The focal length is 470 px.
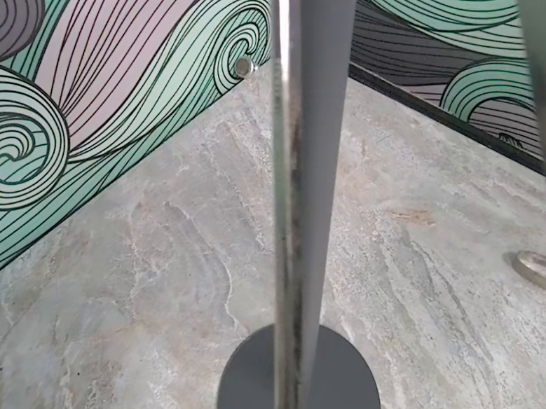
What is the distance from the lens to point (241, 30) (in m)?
0.643

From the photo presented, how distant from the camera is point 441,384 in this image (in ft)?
1.399

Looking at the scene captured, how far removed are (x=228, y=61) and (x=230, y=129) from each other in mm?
100

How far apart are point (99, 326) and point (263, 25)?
1.442 feet

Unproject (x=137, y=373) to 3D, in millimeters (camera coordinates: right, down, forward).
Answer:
(-124, 144, 439)

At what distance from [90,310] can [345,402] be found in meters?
0.260

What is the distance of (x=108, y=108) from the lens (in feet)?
1.772

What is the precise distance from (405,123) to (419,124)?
0.018 metres

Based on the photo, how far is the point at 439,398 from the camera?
0.419m

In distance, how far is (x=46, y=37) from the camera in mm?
446

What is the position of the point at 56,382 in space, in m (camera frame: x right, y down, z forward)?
(-0.197, 0.151, 0.436)

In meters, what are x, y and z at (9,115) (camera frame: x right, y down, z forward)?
(-0.256, -0.082, 0.457)

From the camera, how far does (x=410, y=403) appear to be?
1.371 ft

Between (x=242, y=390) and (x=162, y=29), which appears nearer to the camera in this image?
(x=242, y=390)

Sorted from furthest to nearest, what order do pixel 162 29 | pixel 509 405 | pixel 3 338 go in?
1. pixel 162 29
2. pixel 3 338
3. pixel 509 405

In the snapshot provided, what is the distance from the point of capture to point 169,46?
1.850 ft

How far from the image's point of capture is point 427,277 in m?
0.485

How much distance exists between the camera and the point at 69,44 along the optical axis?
0.469 metres

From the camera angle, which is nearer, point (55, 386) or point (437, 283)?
point (55, 386)

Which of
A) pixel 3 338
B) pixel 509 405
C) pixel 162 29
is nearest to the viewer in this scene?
pixel 509 405

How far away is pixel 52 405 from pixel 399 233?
37.2 cm

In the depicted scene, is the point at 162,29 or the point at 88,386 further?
the point at 162,29

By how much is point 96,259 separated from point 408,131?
403 millimetres
